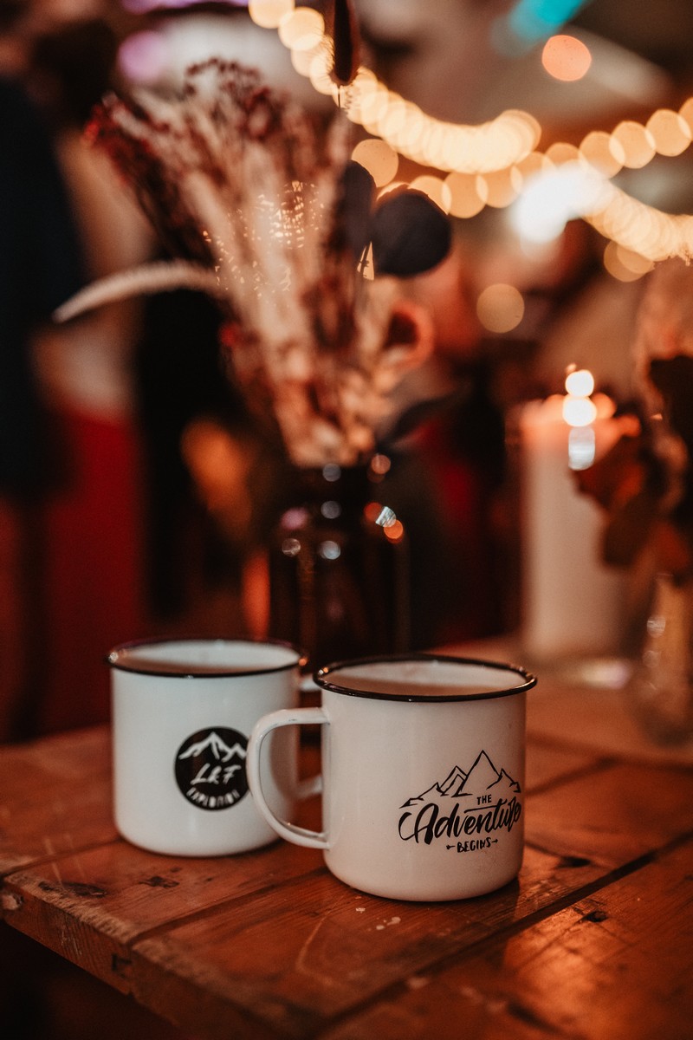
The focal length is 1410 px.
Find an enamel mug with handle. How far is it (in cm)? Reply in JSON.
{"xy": [413, 775], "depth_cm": 57.4}
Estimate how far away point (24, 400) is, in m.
1.38
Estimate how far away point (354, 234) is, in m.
0.70
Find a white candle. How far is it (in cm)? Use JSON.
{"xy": [566, 532], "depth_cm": 99.7}
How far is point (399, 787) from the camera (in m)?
0.57
